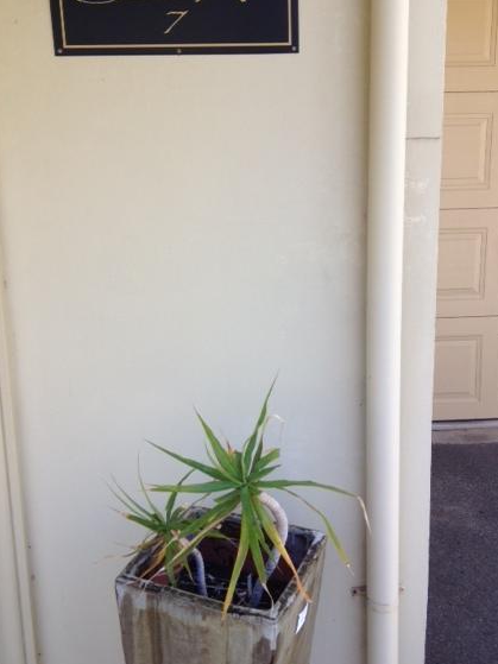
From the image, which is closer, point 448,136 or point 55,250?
point 55,250

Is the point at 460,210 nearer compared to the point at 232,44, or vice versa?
the point at 232,44

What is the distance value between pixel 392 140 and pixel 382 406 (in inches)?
26.3

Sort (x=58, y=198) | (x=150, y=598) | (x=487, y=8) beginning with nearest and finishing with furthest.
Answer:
(x=150, y=598)
(x=58, y=198)
(x=487, y=8)

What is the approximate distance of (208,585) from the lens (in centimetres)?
144

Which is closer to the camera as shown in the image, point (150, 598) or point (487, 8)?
point (150, 598)

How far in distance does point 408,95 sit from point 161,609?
1.34m

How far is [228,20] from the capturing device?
1.49 meters

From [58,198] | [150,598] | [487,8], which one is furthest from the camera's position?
[487,8]

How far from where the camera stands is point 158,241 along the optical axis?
1.59 metres

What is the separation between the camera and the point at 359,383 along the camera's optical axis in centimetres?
168

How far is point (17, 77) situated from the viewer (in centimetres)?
151

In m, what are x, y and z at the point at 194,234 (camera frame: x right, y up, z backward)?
(-0.14, 0.25, -1.59)

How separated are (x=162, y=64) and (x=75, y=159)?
12.5 inches

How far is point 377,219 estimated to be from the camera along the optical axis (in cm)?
154

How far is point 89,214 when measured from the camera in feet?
5.18

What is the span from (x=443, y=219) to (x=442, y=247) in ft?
0.54

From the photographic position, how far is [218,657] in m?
1.29

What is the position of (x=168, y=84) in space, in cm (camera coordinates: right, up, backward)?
(-20, 61, -152)

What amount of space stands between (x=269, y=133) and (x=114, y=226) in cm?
46

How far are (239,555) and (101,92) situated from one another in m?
1.13

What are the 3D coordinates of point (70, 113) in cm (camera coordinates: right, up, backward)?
(-44, 54, -153)

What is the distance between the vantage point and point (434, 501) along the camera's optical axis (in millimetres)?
3165
